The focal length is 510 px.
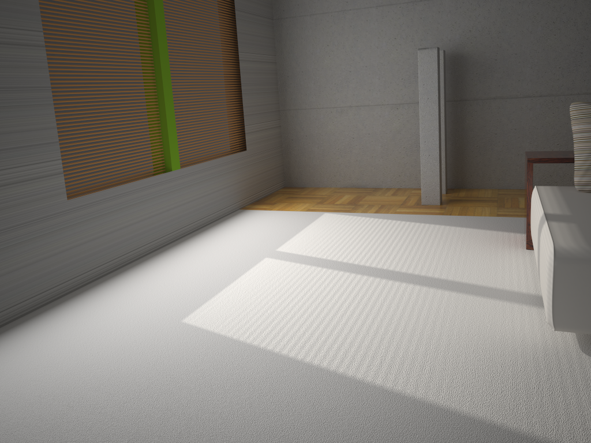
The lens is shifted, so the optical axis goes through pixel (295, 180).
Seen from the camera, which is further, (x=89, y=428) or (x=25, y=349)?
(x=25, y=349)

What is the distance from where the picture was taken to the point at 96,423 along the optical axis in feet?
7.05

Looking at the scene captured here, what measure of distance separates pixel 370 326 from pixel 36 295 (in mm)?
2221

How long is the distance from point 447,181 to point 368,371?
442 cm

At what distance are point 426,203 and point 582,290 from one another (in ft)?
10.7

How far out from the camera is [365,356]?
254 centimetres

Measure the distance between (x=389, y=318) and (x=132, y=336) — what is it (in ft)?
4.85

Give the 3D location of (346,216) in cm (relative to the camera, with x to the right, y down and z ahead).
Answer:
(54, 37, 539)

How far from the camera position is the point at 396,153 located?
6.61m

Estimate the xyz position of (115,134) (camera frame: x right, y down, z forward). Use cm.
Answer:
(-148, -38, 420)

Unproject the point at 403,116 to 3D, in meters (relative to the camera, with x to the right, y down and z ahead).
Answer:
(1.37, -0.81, 6.50)

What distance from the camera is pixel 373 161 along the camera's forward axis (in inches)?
265

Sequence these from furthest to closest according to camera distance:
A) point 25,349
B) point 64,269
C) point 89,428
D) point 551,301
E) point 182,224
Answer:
point 182,224 > point 64,269 > point 25,349 > point 551,301 > point 89,428

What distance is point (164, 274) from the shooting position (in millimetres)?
3932

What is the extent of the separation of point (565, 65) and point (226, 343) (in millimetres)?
5005

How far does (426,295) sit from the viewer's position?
3.22 meters

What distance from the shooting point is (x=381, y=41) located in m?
6.42

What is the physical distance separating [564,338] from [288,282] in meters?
1.74

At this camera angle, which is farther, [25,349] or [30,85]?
[30,85]

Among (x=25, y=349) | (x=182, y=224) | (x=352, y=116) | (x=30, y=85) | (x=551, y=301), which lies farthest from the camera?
(x=352, y=116)

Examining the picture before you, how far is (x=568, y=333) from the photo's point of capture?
2.64 meters

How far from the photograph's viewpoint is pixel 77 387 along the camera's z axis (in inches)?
95.6

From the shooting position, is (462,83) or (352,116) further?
(352,116)
